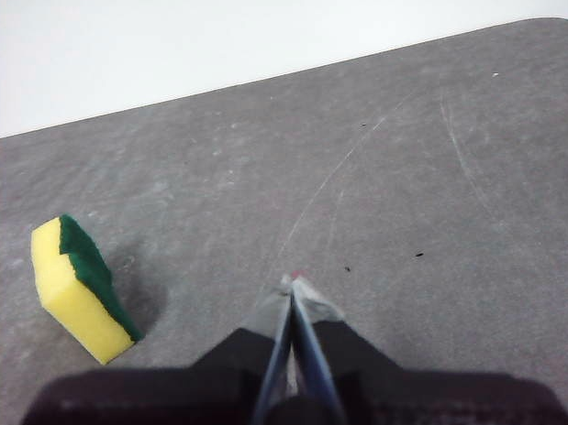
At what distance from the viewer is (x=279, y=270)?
32.0 centimetres

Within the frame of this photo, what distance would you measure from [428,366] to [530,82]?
16.62 inches

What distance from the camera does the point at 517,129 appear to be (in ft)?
1.35

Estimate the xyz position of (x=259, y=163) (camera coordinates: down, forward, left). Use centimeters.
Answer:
(-5.7, 47.8, 2.9)

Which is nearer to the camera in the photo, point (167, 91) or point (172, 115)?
point (172, 115)

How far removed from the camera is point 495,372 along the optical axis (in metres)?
0.22

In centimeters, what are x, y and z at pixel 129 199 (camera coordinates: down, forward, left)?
(-1.5, 47.2, 17.4)

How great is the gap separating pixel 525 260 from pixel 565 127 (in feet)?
0.66

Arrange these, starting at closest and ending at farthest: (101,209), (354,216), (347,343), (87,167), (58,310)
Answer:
(347,343) → (58,310) → (354,216) → (101,209) → (87,167)

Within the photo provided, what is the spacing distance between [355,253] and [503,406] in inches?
10.45

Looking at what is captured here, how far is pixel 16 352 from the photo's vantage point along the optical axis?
311 millimetres

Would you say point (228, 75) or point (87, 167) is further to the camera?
point (228, 75)

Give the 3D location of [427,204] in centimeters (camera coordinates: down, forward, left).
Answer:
(-0.7, 34.6, -12.0)

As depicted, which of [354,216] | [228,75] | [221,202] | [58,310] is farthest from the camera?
[228,75]

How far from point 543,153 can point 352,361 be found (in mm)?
371

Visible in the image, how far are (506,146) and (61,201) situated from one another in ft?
1.62

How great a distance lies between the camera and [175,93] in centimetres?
76.9

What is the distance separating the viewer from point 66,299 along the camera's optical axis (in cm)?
25.5

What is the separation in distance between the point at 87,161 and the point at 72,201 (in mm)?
116

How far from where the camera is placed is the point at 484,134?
1.379 ft

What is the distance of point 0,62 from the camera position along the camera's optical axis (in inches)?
28.61

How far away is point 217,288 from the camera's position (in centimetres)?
31.9

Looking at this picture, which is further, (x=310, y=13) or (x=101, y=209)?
(x=310, y=13)
